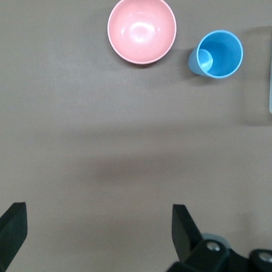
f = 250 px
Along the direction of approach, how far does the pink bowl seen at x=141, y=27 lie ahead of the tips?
38.2 cm.
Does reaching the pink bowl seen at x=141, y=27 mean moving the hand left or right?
Right.
